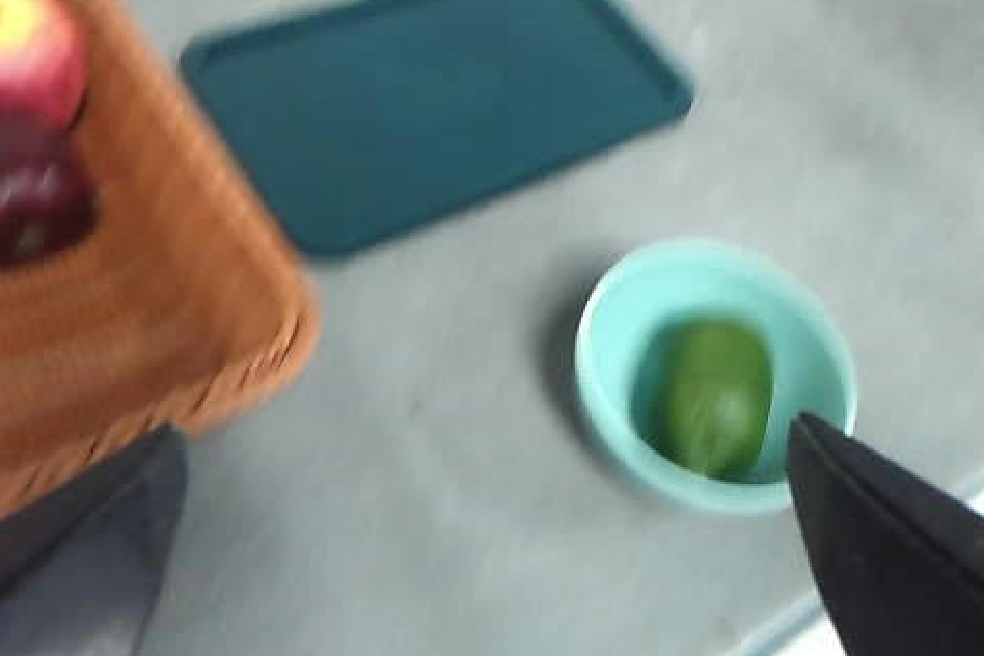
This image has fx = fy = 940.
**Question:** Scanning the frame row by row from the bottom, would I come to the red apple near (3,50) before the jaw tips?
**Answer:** No.

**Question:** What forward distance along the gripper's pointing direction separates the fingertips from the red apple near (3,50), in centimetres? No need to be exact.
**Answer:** Looks like 29 centimetres.

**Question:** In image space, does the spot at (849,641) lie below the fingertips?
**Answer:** Yes.

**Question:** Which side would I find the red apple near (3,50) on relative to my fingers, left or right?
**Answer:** Easy: left.

